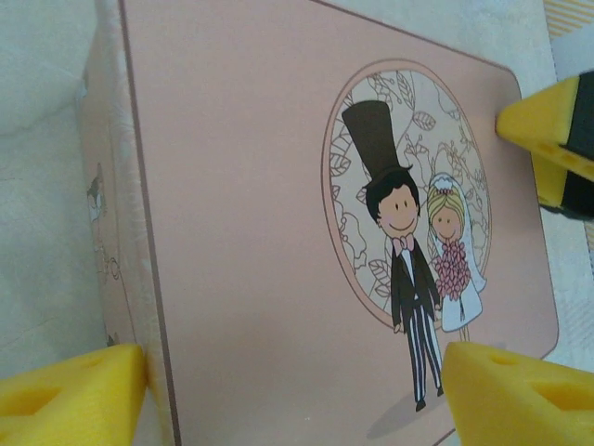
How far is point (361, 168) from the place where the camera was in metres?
0.135

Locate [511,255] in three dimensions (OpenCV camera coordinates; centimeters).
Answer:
(12.1, 1.7, 19.8)

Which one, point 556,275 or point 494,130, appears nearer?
point 494,130

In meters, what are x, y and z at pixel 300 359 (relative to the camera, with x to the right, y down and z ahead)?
(0.003, 0.040, 0.109)

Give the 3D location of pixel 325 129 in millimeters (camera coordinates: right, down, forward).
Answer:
(12, -33, 126)

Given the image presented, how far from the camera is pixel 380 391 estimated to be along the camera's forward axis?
0.418ft

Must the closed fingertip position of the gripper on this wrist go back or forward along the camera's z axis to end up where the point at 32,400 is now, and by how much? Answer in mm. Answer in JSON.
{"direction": "back", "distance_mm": 23}

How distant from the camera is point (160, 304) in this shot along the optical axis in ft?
0.285

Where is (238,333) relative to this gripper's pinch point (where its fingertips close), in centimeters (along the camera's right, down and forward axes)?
(-1.5, -0.6, 0.5)

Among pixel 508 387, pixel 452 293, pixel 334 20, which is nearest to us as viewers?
pixel 508 387

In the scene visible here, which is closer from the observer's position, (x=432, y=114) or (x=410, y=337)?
(x=410, y=337)

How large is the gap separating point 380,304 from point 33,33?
178 mm

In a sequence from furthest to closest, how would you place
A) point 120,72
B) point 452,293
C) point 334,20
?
point 452,293
point 334,20
point 120,72

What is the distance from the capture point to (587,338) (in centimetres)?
50.9

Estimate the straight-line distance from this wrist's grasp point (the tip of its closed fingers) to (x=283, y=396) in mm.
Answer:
18

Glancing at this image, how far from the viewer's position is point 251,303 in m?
0.101

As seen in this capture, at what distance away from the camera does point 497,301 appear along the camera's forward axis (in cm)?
18.3

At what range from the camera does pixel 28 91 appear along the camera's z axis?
14.7 cm

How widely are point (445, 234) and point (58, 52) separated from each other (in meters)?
0.187

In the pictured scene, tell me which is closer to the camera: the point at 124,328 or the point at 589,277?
the point at 124,328

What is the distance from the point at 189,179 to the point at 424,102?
0.389 feet

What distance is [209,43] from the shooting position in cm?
10.2

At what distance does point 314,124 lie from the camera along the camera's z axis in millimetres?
123

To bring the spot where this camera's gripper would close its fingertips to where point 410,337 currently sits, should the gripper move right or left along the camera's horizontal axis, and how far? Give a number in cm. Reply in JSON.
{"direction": "right", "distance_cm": 4.5}

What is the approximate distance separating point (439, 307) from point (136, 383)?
0.395 feet

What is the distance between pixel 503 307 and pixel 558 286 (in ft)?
1.207

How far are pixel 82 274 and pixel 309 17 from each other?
135 millimetres
